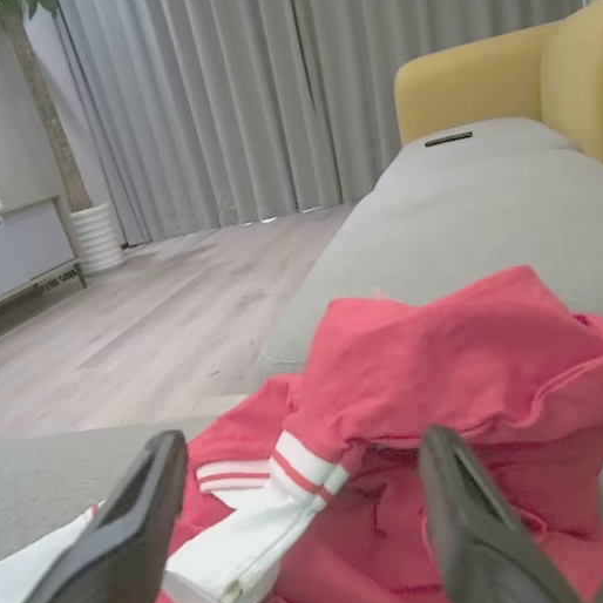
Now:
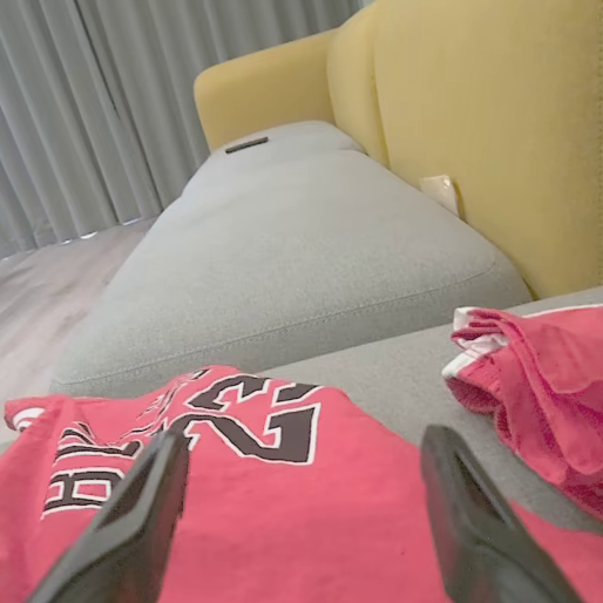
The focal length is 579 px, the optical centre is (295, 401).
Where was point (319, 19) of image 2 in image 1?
[535, 13]
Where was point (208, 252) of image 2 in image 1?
[425, 246]
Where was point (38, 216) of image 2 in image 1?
[225, 197]
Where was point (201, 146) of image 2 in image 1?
[391, 138]
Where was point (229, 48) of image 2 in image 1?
[434, 41]
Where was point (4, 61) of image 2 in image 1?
[215, 47]
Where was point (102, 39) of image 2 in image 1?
[309, 28]
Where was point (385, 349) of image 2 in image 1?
out of view
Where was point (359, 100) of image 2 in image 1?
[584, 97]
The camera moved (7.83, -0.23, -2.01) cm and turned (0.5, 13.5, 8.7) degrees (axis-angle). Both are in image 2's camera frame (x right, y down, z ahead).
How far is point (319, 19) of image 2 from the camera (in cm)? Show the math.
Same point in image 1: (535, 13)
Lens distortion: too large to triangulate
Depth: about 321.5 cm
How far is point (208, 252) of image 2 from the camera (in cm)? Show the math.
Same point in image 1: (425, 246)
Lens distortion: small
Corrected for the turn = (425, 246) rotated by (-0.5, -13.5, -8.7) degrees = (263, 247)
Parallax in x = 263 - 208 = 55 px
Pixels from centre = 263 - 295 = -32 px
Depth = (focal length * move right - pixels from centre * move ahead) / parallax = (579 * 7.83 - (-32) * (-2.01)) / 55 = (4533.57 - 64.32) / 55 = 4469.25 / 55 = 81.3 cm
